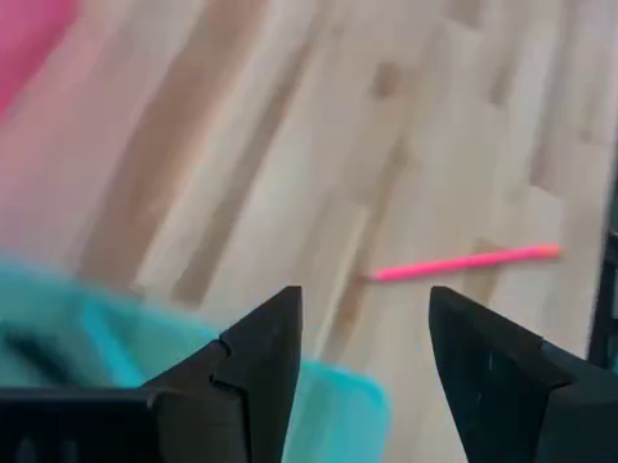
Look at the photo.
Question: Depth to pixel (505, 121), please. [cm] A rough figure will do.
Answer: Estimated at 37 cm.

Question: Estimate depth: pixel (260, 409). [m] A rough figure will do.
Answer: Estimated at 0.07 m.

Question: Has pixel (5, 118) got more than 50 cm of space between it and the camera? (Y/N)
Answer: N

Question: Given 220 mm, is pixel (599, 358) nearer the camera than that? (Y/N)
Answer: N

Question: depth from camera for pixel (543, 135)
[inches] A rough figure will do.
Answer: 15 in.

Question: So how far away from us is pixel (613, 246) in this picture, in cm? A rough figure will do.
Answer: Roughly 37 cm.

